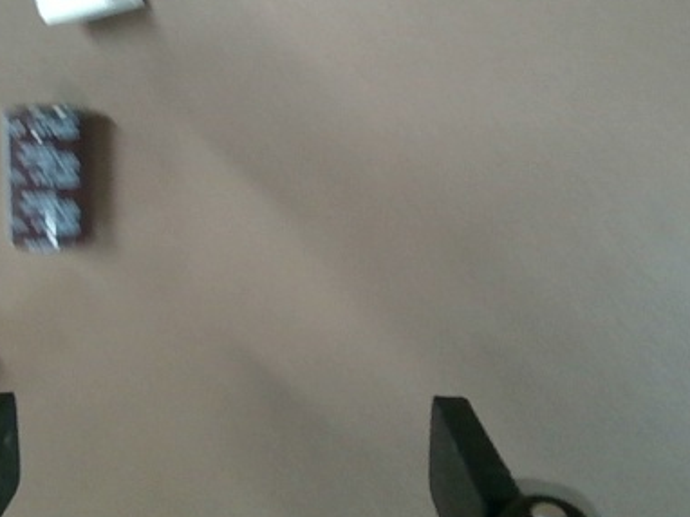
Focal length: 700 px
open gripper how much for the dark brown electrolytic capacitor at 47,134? 25 millimeters
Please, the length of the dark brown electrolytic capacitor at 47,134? 49 millimeters
